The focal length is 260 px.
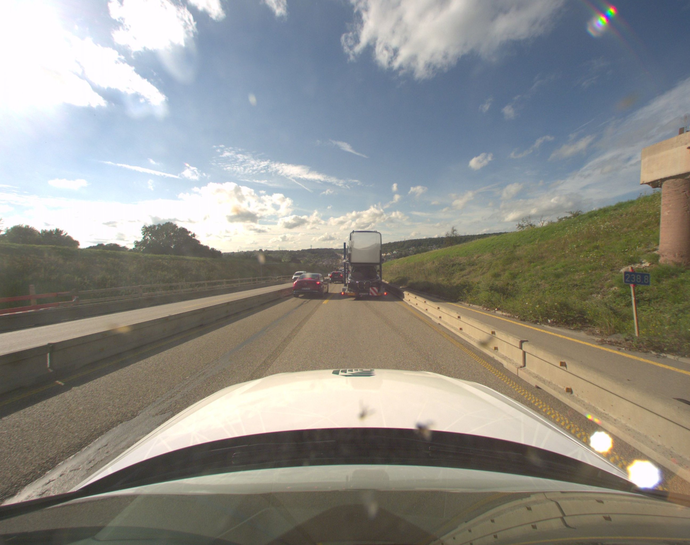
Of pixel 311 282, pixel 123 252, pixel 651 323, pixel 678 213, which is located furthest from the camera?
pixel 123 252

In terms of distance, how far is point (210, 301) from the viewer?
14857 mm

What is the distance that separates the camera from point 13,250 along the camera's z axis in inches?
1531

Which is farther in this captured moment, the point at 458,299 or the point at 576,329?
the point at 458,299

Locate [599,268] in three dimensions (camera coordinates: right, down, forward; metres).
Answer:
(10.34, -0.10, 10.71)

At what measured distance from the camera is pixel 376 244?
14.3 metres

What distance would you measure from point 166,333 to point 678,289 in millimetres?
14150

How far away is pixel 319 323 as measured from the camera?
764 centimetres

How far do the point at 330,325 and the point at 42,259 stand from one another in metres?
58.7

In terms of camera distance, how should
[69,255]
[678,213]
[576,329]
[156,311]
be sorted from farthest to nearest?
1. [69,255]
2. [156,311]
3. [678,213]
4. [576,329]

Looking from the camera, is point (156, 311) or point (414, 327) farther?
point (156, 311)

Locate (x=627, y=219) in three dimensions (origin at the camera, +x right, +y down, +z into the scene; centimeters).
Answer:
(1364, -249, 1269)

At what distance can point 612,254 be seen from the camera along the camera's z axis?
1106 cm

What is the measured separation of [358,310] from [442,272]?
18707 mm

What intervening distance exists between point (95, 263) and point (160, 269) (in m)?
14.3

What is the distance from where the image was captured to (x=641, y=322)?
547 centimetres

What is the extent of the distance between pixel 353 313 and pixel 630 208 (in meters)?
16.5

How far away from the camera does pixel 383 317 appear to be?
849cm

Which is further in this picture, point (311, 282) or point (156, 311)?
point (311, 282)

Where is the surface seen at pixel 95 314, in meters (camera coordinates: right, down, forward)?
(-11.23, 1.89, 11.41)

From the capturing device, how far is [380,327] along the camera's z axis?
6895 mm

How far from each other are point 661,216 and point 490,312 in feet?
21.4

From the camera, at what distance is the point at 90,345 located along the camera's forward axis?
14.7ft
